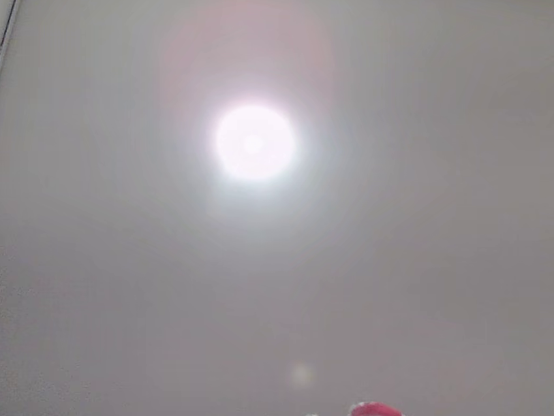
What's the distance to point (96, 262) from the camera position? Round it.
Roughly 108 centimetres from the viewpoint.
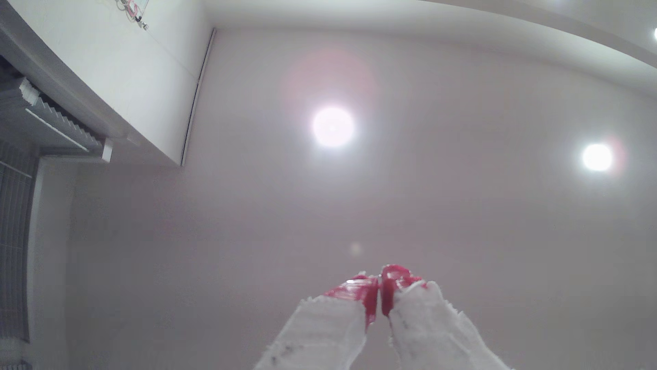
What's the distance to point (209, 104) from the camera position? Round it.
Roughly 114 centimetres from the viewpoint.
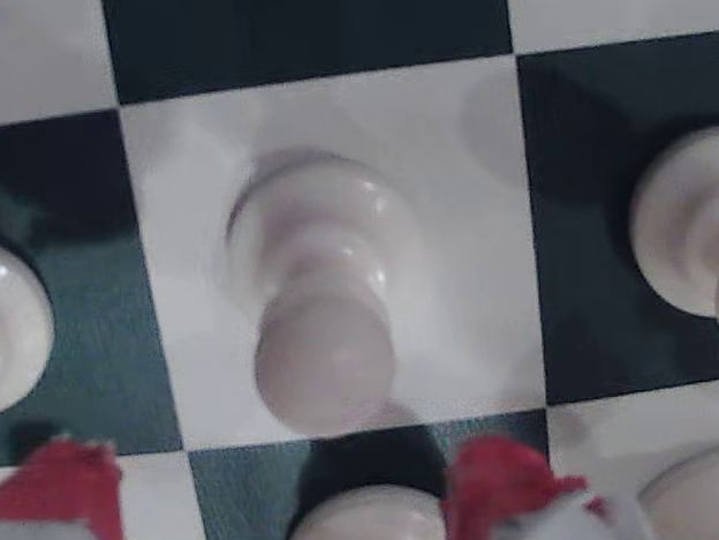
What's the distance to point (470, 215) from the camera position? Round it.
Roughly 14 centimetres from the viewpoint.
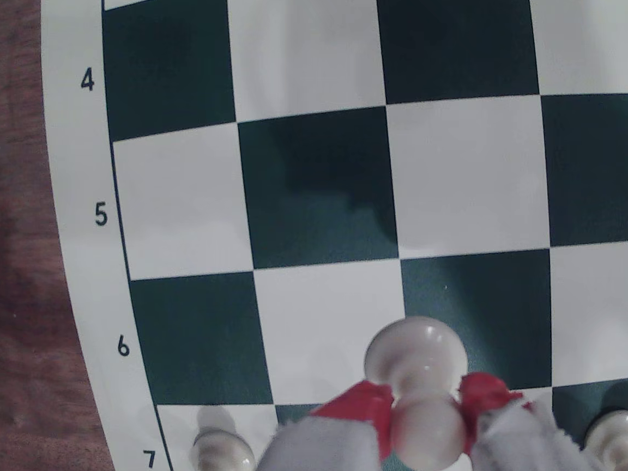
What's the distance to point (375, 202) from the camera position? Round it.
Roughly 16 centimetres from the viewpoint.
